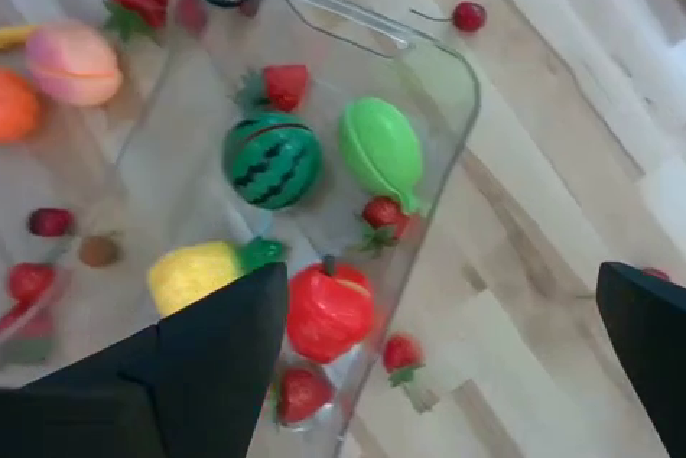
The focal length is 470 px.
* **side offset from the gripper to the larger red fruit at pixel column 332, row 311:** 0.057 meters left
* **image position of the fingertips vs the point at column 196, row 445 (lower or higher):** higher
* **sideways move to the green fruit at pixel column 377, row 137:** 0.033 meters left
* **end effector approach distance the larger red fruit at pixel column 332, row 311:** 0.134 meters
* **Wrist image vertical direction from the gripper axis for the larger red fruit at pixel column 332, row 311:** down
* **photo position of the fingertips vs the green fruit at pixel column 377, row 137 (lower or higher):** lower
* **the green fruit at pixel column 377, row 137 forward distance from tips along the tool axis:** 0.197 meters
